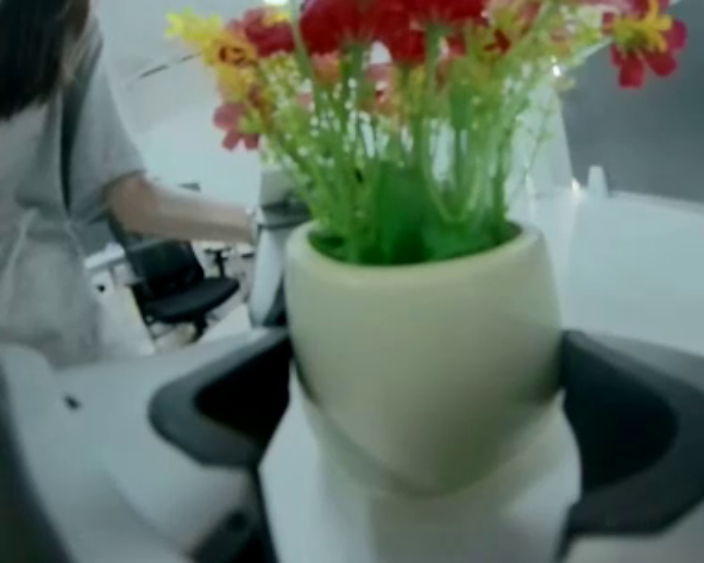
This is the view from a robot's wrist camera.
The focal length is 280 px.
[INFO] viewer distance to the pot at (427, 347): 7.4 cm
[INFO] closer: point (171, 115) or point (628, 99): point (628, 99)
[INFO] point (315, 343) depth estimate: 9.6 cm
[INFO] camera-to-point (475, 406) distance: 8.1 cm
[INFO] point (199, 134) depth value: 371.4 cm
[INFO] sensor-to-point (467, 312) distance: 7.0 cm
